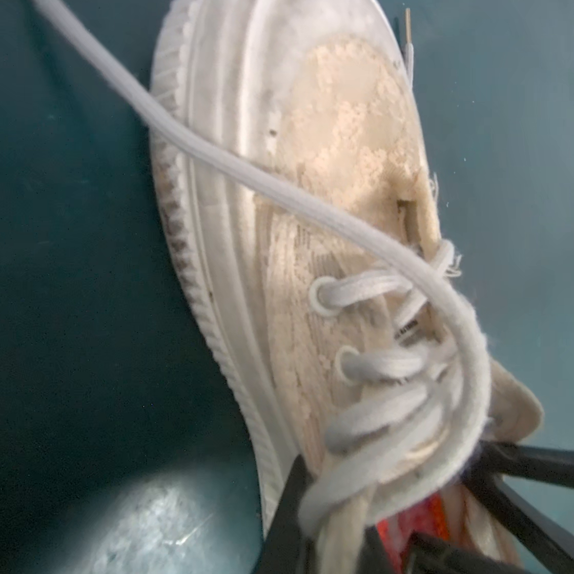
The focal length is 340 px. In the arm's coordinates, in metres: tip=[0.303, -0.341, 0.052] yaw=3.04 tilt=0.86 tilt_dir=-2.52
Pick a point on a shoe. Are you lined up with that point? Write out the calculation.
Shoe: pixel (343, 333)
Going straight down, the gripper lands at: (254, 441)
Gap right in the image: about -0.001 m
Gap up in the image: about 0.038 m
Image right, in the arm's axes = (cos(yaw), sin(yaw)) = (cos(3.04), sin(3.04)) = (-0.995, 0.101)
Image up, in the arm's axes = (-sin(yaw), cos(yaw)) = (-0.101, -0.995)
Move = gap right * image right + gap up * image up = -0.001 * (-0.995, 0.101) + 0.038 * (-0.101, -0.995) = (-0.003, -0.038) m
Goal = tip + move = (0.303, -0.341) + (-0.003, -0.038) = (0.300, -0.379) m
Length of the move = sqrt((-0.003)^2 + (-0.038)^2) = 0.038 m
Lined up (within 0.02 m)? 0.038 >= 0.02, so no
